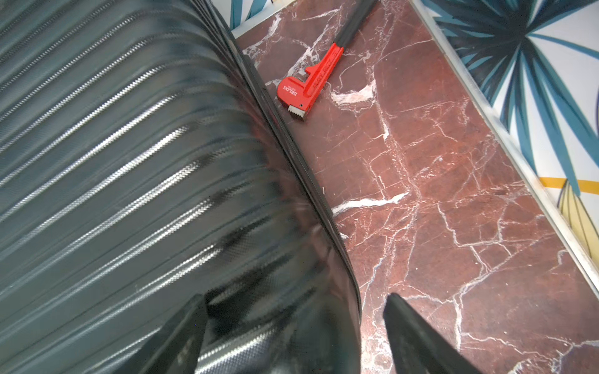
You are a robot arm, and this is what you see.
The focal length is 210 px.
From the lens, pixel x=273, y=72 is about 35.0cm away.
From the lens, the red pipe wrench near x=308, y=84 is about 31.2cm away.
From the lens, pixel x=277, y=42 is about 35.5cm away.
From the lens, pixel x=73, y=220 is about 12.6cm away.
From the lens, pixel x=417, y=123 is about 29.1cm away.
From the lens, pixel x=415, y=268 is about 27.3cm away.
